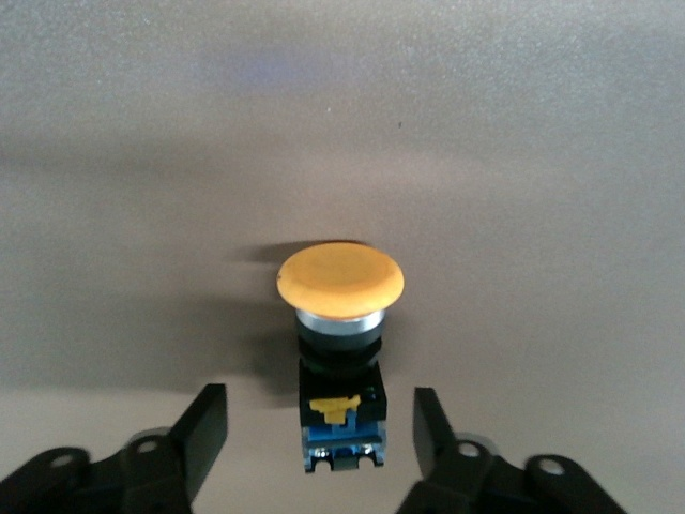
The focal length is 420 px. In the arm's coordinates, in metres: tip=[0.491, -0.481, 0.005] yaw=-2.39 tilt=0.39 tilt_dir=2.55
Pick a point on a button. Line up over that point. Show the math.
Button: pixel (340, 280)
Going straight down, the gripper lands at: (319, 418)
Offset right in the picture ≈ 0.008 m
Offset up in the picture ≈ 0.072 m
Picture right, in the arm's axes = (cos(yaw), sin(yaw)) = (cos(-2.39), sin(-2.39)) = (-0.731, -0.683)
Picture up, in the arm's axes = (-sin(yaw), cos(yaw)) = (0.683, -0.731)
Move = offset right * picture right + offset up * picture up = 0.008 * (-0.731, -0.683) + 0.072 * (0.683, -0.731) = (0.043, -0.058) m
New position = tip + move = (0.491, -0.481) + (0.043, -0.058) = (0.534, -0.539) m
Distance to move = sqrt(0.043^2 + (-0.058)^2) = 0.072 m
Lined up before the move (within 0.02 m)? 0.072 >= 0.02, so no
